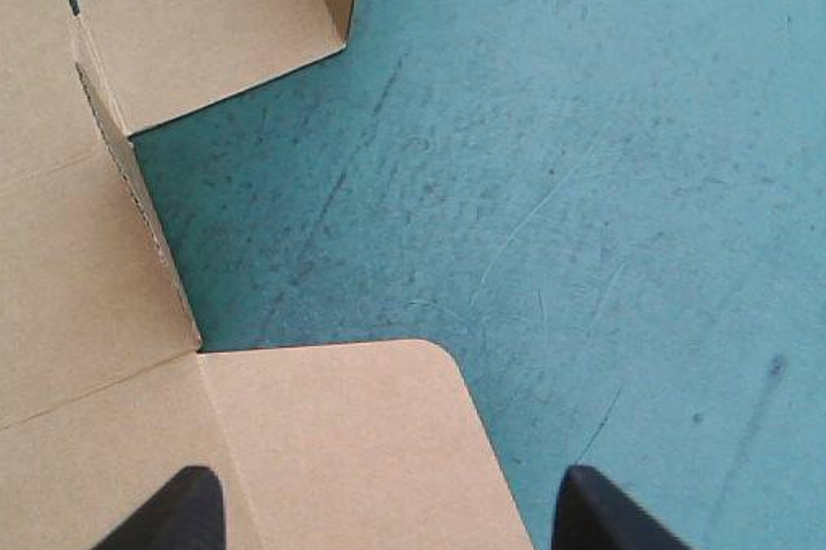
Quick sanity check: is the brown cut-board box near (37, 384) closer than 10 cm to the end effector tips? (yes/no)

No

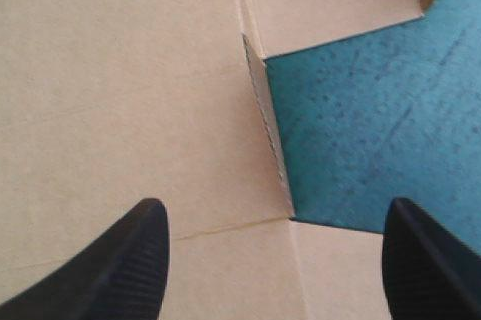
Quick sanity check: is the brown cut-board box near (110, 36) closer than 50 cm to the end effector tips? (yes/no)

Yes

